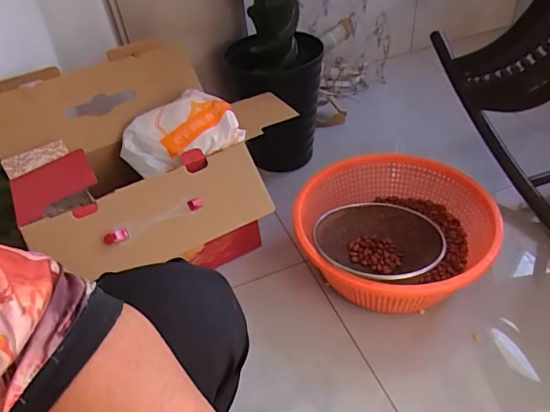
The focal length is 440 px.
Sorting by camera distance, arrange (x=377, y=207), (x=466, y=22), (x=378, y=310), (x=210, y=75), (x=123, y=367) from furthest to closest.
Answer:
(x=466, y=22) > (x=210, y=75) > (x=377, y=207) > (x=378, y=310) > (x=123, y=367)

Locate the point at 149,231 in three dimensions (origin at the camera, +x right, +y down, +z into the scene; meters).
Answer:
(-0.208, 0.042, 0.739)

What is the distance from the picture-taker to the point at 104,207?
2.347ft

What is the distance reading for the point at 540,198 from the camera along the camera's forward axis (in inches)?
34.90

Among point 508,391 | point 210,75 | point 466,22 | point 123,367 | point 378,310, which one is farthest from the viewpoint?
point 466,22

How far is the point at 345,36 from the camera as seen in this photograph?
127.0cm

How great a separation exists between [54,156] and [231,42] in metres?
0.464

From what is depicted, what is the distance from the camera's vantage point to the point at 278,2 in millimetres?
804

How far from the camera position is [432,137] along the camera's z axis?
1.334 meters

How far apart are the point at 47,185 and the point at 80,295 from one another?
0.556 metres

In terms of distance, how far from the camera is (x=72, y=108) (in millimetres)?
810

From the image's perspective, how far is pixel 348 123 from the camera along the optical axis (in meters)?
1.370

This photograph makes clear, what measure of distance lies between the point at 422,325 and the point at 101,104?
70.4 centimetres

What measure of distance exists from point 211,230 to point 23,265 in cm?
49.2

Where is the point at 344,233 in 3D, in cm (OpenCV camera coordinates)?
(14.2, 5.6, 91.3)

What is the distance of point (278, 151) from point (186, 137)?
1.232 feet

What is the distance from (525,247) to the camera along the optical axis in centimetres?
88.1

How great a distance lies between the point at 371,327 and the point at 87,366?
0.656 m

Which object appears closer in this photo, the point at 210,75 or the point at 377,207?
the point at 377,207

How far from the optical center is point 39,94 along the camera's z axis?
78.7cm

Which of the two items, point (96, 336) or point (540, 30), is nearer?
point (96, 336)

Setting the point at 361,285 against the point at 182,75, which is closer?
the point at 361,285

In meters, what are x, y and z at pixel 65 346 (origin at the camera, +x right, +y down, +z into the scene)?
(-0.118, 0.079, 0.251)
